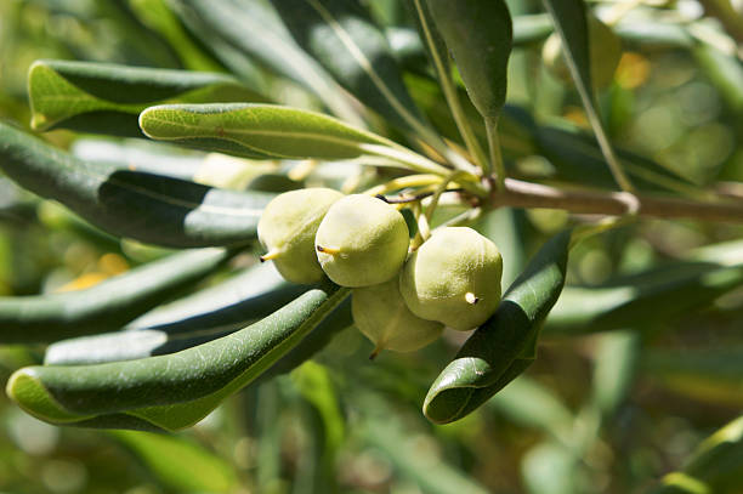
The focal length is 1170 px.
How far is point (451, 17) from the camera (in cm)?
15.9
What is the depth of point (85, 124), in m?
0.192
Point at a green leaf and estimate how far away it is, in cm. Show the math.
Pixel: (171, 374)
Edges: (30, 413), (346, 294)
Apparent span = sqrt((346 - 30)**2 + (413 - 294)**2) = 338 px
Physical span ~ 4.1 cm
Depth = focal length * physical span / apparent span = 1170 * 4.1 / 338 = 14.2 cm
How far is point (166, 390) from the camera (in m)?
0.141
